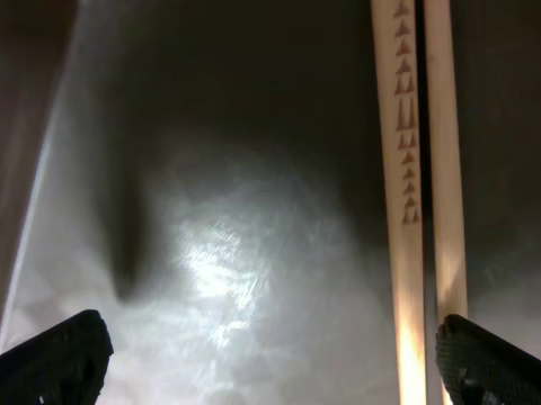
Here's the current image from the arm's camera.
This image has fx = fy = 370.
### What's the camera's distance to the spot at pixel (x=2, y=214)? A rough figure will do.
Maybe 4 in.

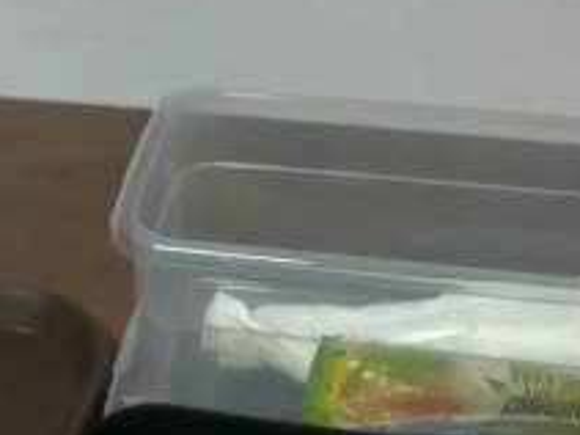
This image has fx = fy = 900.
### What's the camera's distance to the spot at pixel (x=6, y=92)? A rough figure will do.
Maybe 25 in.

